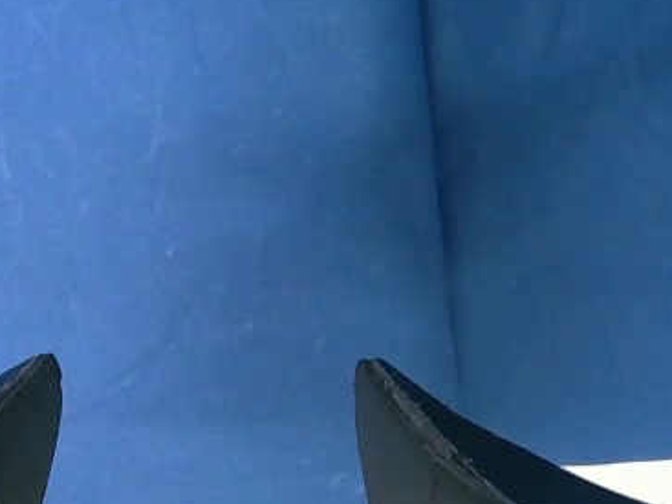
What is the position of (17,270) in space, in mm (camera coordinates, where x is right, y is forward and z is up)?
(-99, 213, -5)

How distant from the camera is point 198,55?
18.9 cm

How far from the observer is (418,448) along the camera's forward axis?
3.96 inches

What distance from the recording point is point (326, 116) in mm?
190

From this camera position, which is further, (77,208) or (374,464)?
(77,208)

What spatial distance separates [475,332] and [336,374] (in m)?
0.050

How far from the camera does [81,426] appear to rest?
0.226 m

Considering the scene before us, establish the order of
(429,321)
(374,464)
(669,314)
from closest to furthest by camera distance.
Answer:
1. (374,464)
2. (429,321)
3. (669,314)

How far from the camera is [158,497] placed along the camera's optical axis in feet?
0.749

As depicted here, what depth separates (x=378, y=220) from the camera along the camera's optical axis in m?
0.199

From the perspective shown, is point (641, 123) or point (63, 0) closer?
point (63, 0)

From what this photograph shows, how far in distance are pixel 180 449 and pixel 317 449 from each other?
1.75 inches

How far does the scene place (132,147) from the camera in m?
0.198

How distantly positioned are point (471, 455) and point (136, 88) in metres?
0.141

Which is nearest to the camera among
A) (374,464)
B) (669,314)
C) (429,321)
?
(374,464)

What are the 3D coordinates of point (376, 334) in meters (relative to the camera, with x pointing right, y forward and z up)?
(0.011, 0.209, -0.024)

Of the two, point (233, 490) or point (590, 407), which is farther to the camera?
point (590, 407)

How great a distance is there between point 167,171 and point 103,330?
5.6 cm

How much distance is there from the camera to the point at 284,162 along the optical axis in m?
0.195

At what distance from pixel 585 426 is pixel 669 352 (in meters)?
0.037

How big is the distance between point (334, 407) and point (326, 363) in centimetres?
1.4

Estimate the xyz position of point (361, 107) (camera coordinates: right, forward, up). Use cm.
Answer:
(0.6, 18.9, 3.7)

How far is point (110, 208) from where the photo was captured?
20.5 cm
